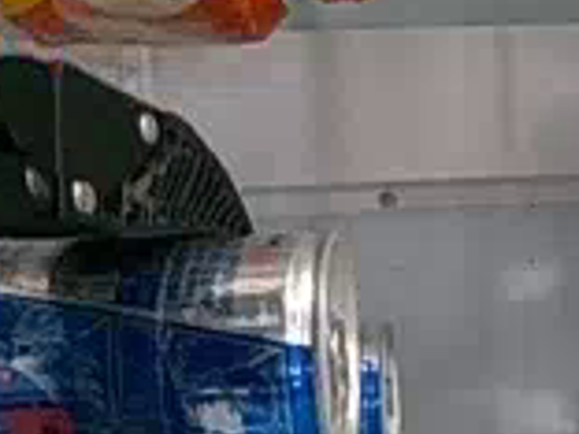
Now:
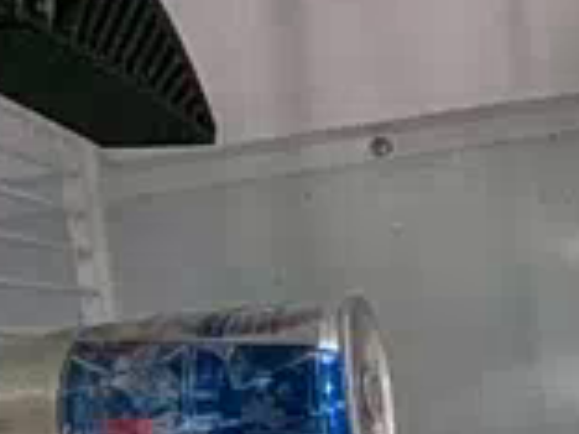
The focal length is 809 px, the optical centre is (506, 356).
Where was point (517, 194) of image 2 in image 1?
[495, 251]
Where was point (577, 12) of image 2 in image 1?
[555, 115]
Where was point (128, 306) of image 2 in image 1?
hidden
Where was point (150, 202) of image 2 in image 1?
hidden
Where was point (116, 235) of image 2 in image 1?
hidden
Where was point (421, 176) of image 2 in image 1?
[419, 228]
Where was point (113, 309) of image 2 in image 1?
hidden
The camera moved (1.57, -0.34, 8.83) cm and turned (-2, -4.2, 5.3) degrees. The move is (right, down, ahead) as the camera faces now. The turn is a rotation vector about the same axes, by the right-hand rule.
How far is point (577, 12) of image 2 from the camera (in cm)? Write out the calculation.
Match in image 1: (555, 115)
Lens distortion: small
Corrected for the turn = (555, 115) rotated by (2, 4.2, -5.3) degrees = (591, 76)
Disparity in y = 76 - 12 = 64 px
Pixels from centre = 76 - 356 = -280 px
Depth = (focal length * move down - pixels from centre * move ahead) / disparity = (809 * (-0.34) - (-280) * 8.83) / 64 = (-275.06 - (-2472.4)) / 64 = 2197.34 / 64 = 34.3 cm
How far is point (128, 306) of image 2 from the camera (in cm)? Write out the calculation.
Match in image 1: hidden, so can't triangulate
Depth: about 35.7 cm
